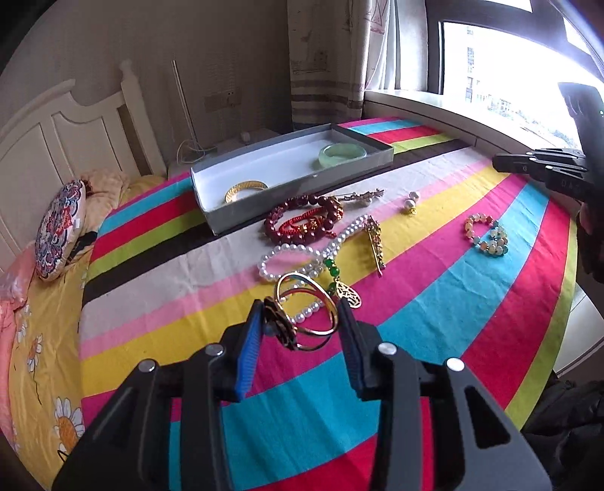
[request] I'd like to know the distance between the spot at (x=268, y=328) and the spot at (x=136, y=198).
A. 296 mm B. 432 mm
[reply] B. 432 mm
[request] I'd like to know the distance between the spot at (x=413, y=216) and the spot at (x=280, y=113).
A. 5336 mm B. 1804 mm C. 1049 mm D. 3103 mm
[reply] C. 1049 mm
[request] I'd like to know the distance between the spot at (x=282, y=405) and the spot at (x=223, y=100).
A. 1126 mm B. 11418 mm C. 5275 mm D. 2437 mm
[reply] A. 1126 mm
[request] Checking: how far is the spot at (x=136, y=198) from my camera right now?
A. 785 mm B. 376 mm C. 1637 mm
[reply] B. 376 mm
[request] Which is the more distant of the spot at (x=280, y=113) and the spot at (x=368, y=412)?
A. the spot at (x=368, y=412) B. the spot at (x=280, y=113)
[reply] B. the spot at (x=280, y=113)
[request] Work out which of the spot at (x=413, y=216) and the spot at (x=268, y=328) is closer to the camera.
A. the spot at (x=268, y=328) B. the spot at (x=413, y=216)
[reply] A. the spot at (x=268, y=328)
